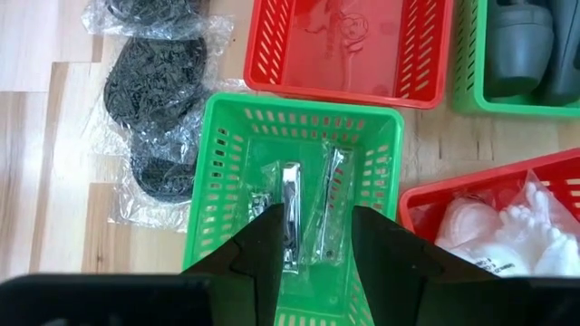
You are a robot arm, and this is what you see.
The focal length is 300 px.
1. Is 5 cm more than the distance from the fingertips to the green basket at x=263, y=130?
No
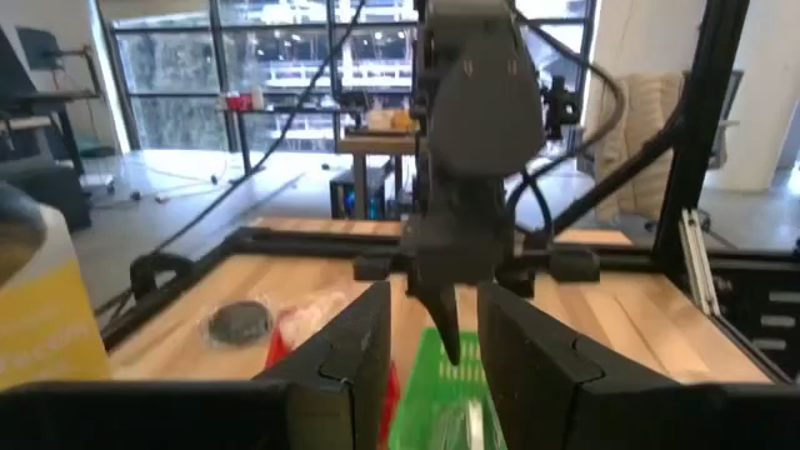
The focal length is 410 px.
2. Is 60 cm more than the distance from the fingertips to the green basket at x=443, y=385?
Yes
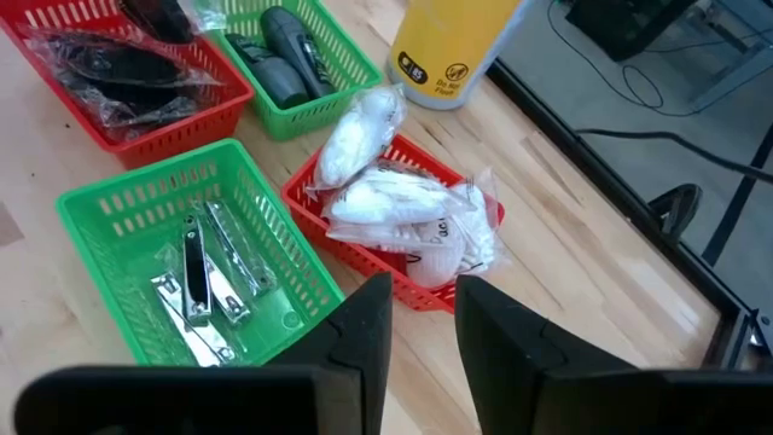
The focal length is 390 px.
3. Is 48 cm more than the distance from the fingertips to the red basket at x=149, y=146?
Yes
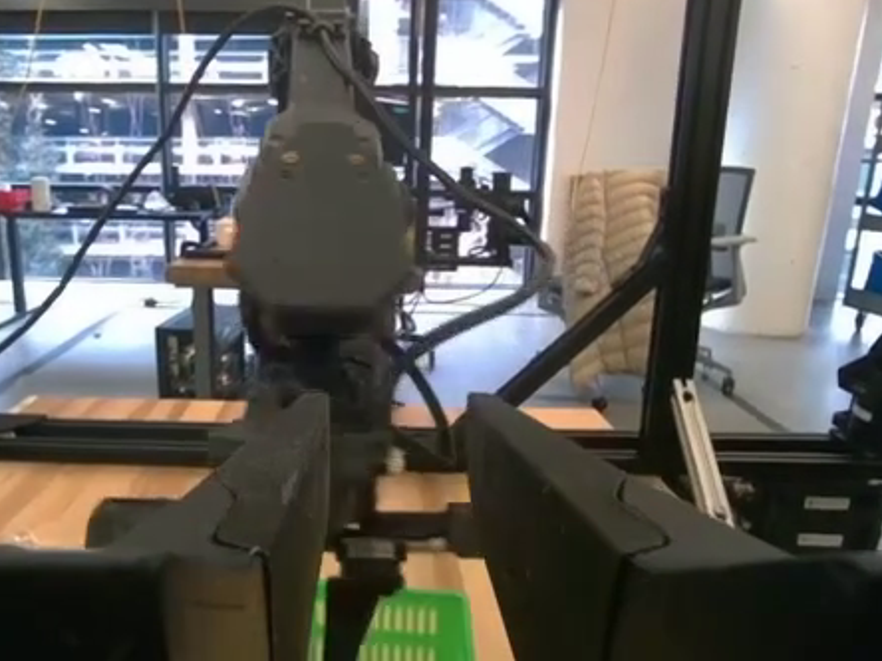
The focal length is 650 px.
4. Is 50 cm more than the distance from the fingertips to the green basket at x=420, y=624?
Yes
